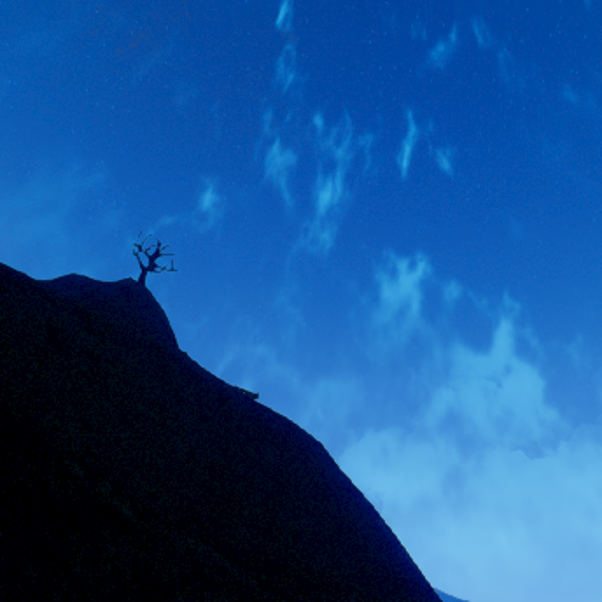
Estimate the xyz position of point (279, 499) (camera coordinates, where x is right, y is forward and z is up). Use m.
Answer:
(-0.57, 18.10, -6.05)

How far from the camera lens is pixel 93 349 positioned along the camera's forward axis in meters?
15.4

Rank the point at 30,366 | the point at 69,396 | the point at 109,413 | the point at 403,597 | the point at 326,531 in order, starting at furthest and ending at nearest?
1. the point at 326,531
2. the point at 403,597
3. the point at 109,413
4. the point at 69,396
5. the point at 30,366

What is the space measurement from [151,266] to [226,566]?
24318mm

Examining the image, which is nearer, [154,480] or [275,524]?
[154,480]

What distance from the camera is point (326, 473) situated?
20.0 metres

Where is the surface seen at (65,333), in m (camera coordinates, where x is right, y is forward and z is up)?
(-5.51, 14.29, -0.70)

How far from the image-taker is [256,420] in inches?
816

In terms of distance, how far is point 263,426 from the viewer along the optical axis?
2062cm

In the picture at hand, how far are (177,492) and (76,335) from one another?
15.7 ft

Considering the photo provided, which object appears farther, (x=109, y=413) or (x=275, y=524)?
(x=275, y=524)

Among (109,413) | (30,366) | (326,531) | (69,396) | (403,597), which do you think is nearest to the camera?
(30,366)

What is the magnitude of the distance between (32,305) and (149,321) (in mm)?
15054

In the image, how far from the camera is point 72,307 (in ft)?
53.2

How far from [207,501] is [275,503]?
7.33 feet

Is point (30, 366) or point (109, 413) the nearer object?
point (30, 366)

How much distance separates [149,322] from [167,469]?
1333 centimetres

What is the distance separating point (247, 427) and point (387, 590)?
6.80m

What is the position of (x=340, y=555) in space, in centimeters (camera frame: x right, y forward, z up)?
(126, 1726, -746)

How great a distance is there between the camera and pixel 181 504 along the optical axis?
1531cm

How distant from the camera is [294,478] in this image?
1902 cm

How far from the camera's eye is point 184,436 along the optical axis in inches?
675

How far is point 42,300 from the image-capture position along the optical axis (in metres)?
14.4
